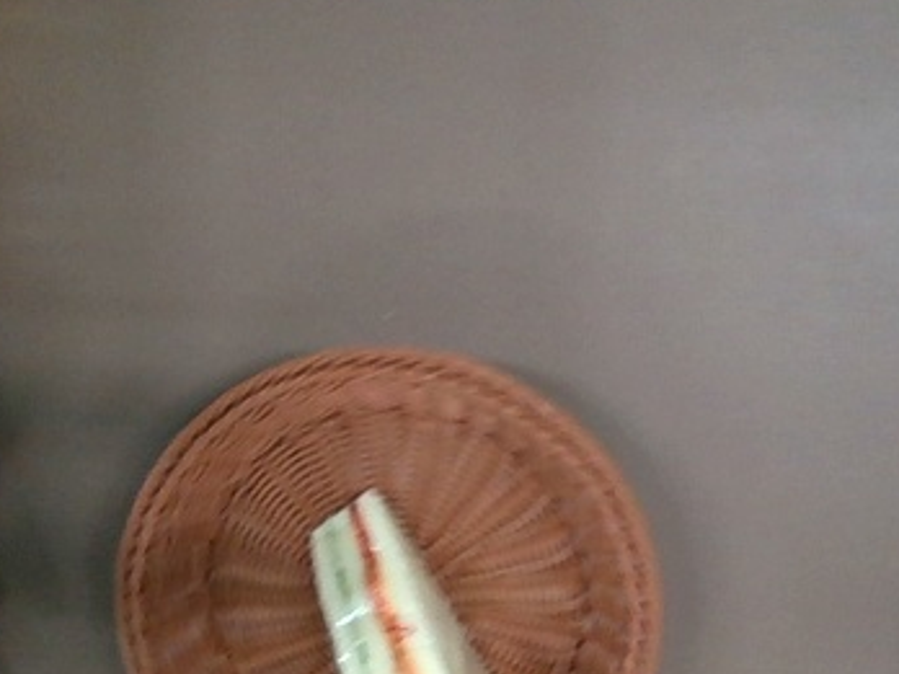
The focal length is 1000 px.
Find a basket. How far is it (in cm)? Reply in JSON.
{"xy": [215, 610], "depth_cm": 58.0}
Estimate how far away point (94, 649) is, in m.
0.60
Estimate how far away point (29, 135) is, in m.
0.54
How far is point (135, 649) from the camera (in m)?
0.54
